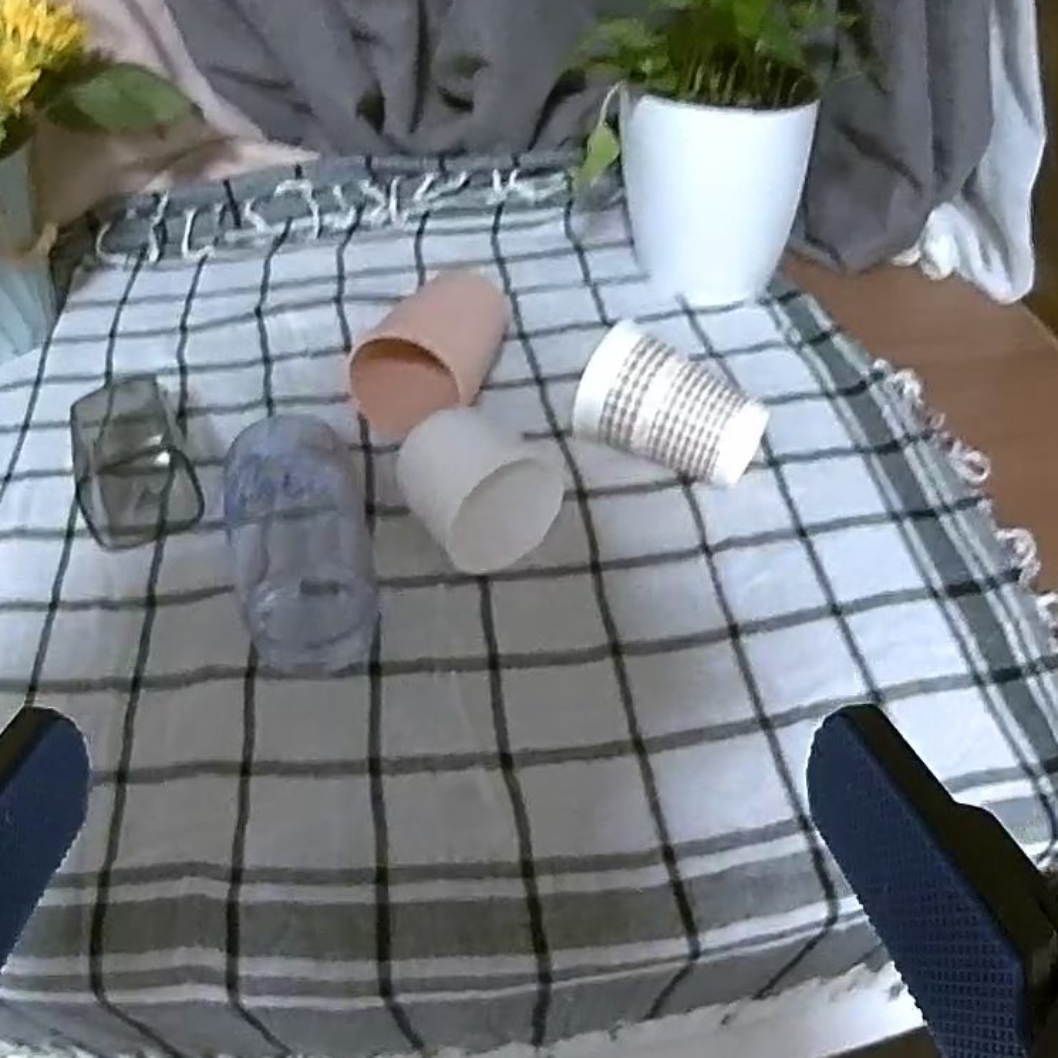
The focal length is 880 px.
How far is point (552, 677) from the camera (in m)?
0.392
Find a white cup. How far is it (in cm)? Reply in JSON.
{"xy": [477, 488], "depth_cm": 40.7}
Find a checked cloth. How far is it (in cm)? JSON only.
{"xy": [541, 828], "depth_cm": 33.6}
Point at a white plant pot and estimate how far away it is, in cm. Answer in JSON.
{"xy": [714, 179], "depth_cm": 53.2}
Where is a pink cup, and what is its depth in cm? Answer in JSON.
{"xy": [437, 340], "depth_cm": 48.2}
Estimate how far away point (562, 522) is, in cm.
46.4
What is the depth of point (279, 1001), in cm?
29.0
